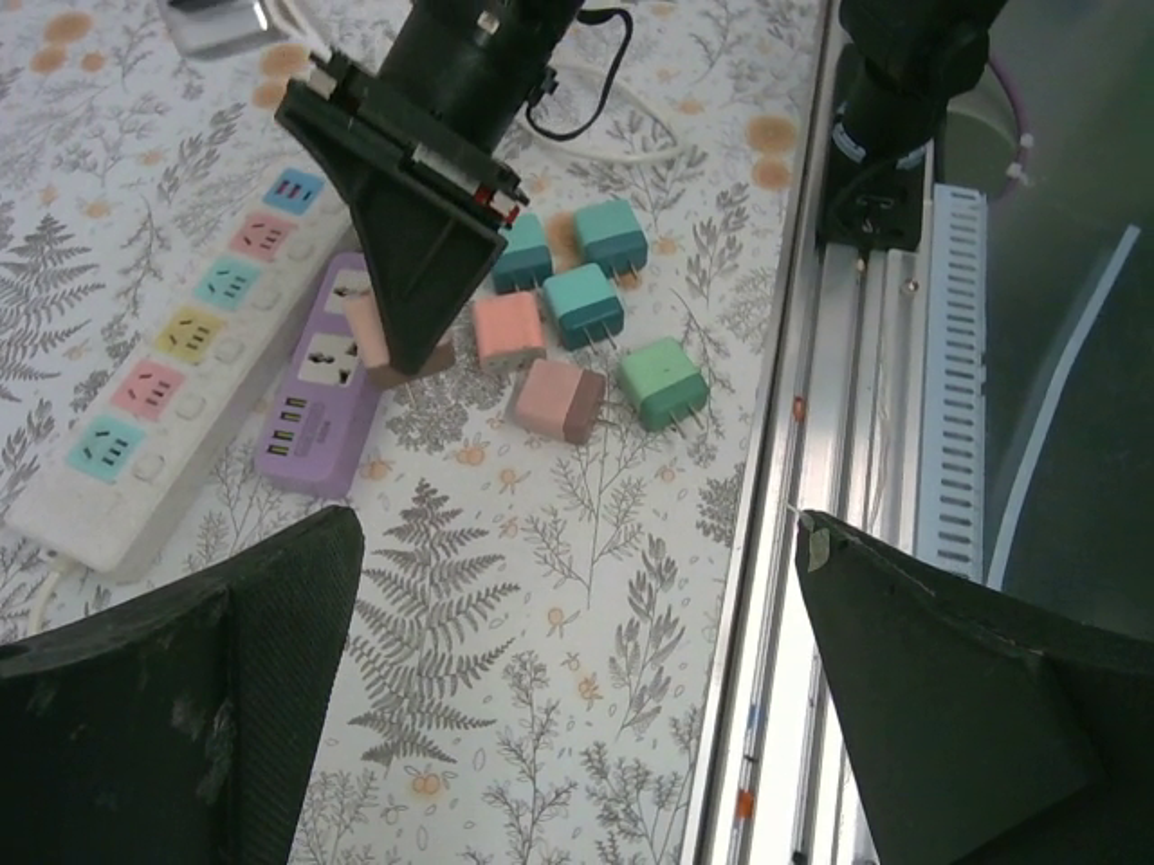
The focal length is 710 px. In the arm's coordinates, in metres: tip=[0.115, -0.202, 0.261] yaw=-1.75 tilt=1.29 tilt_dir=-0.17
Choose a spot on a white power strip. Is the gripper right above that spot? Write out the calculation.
White power strip: pixel (110, 496)
Spot straight below the gripper: (598, 659)
Offset right in the image ≈ -0.276 m
Offset up in the image ≈ 0.084 m
Image right, in the arm's axes = (cos(yaw), sin(yaw)) = (cos(-1.75), sin(-1.75)) = (-0.178, -0.984)
Image up, in the arm's axes = (-sin(yaw), cos(yaw)) = (0.984, -0.178)
Move = offset right * image right + offset up * image up = -0.276 * (-0.178, -0.984) + 0.084 * (0.984, -0.178) = (0.132, 0.257) m
Target = tip + move = (0.115, -0.202) + (0.132, 0.257) = (0.247, 0.055) m
Distance to move = sqrt(0.132^2 + 0.257^2) = 0.289 m
Lined up (within 0.02 m)? 0.289 >= 0.02, so no
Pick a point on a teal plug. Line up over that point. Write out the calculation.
Teal plug: pixel (610, 238)
Spot straight below the gripper: (598, 659)
Offset right in the image ≈ 0.011 m
Offset up in the image ≈ 0.265 m
Image right, in the arm's axes = (cos(yaw), sin(yaw)) = (cos(-1.75), sin(-1.75)) = (-0.178, -0.984)
Image up, in the arm's axes = (-sin(yaw), cos(yaw)) = (0.984, -0.178)
Move = offset right * image right + offset up * image up = 0.011 * (-0.178, -0.984) + 0.265 * (0.984, -0.178) = (0.259, -0.058) m
Target = tip + move = (0.115, -0.202) + (0.259, -0.058) = (0.374, -0.260) m
Distance to move = sqrt(0.259^2 + (-0.058)^2) = 0.265 m
Lined up to begin with (within 0.02 m)? 0.265 >= 0.02, so no
